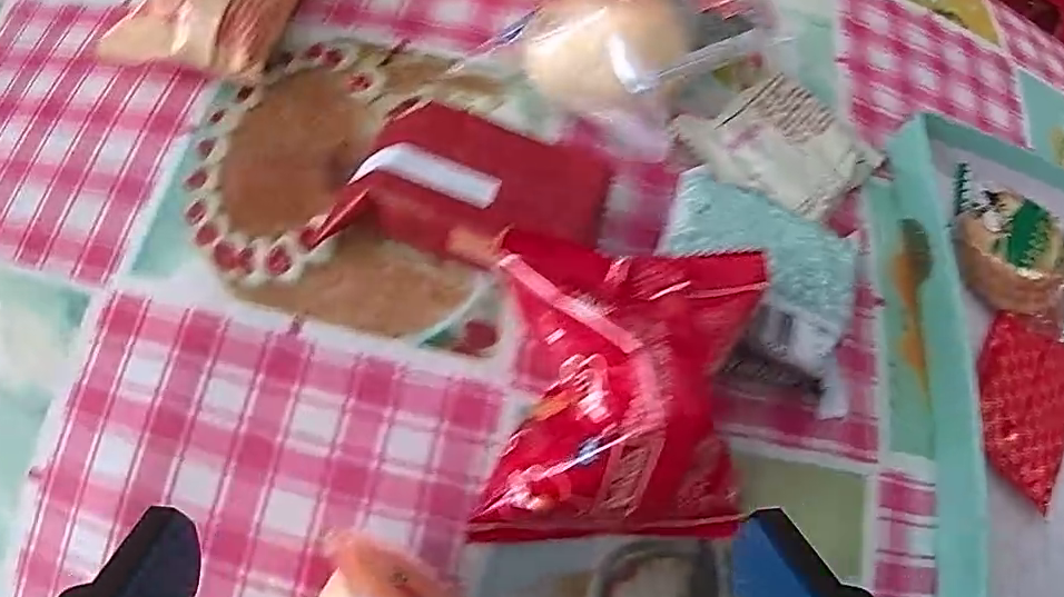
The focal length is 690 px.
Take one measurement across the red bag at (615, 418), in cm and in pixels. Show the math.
True size ~ 6.7 cm
Edges: (603, 532), (634, 258)
Apparent size = sqrt((634 - 603)**2 + (532 - 258)**2) = 276 px
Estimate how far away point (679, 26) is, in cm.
19.2
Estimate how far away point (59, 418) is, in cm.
17.4
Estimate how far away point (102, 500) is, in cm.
16.6
